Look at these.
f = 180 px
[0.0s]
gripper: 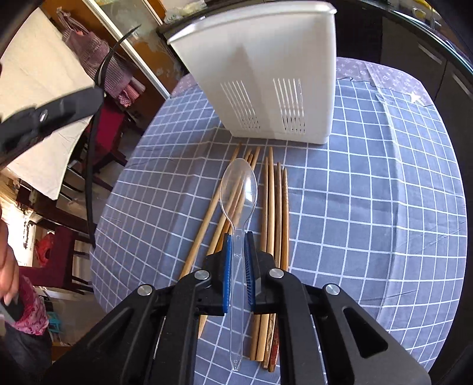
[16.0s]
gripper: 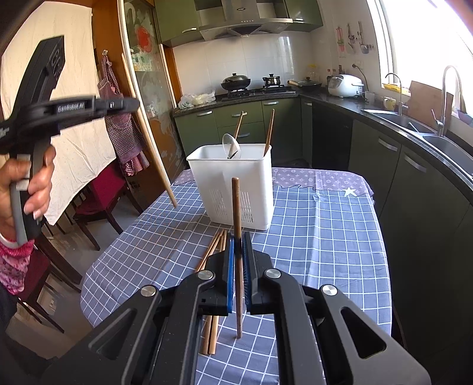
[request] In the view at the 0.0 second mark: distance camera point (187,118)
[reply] Around 32.2 cm.
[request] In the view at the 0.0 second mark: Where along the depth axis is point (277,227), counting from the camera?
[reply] Around 18.3 cm.
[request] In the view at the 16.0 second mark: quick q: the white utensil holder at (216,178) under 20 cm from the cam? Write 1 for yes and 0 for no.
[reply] 0
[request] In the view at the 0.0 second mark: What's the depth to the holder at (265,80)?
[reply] Around 14.0 cm.
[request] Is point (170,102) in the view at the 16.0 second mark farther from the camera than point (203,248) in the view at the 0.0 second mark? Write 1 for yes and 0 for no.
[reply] 1
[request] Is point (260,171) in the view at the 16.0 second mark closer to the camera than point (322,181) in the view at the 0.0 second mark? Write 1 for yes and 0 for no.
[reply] 0
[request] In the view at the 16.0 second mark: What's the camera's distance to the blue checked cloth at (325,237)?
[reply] Around 31.2 cm.
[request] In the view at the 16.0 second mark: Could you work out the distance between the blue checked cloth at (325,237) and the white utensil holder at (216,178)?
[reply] Around 23.3 cm.
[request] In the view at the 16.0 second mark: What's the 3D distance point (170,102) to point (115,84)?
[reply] Around 78.2 cm.
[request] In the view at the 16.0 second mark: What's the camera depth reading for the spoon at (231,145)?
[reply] Around 31.3 cm.
